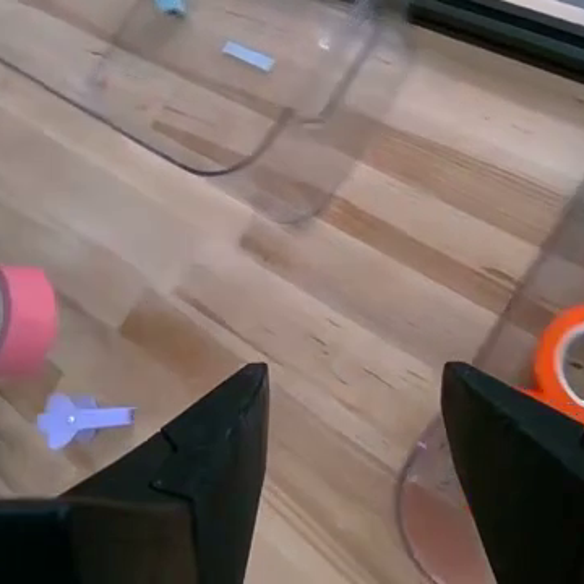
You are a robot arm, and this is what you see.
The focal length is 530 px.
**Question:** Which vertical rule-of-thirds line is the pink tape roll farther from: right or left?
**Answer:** right

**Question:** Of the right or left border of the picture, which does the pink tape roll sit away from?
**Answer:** right

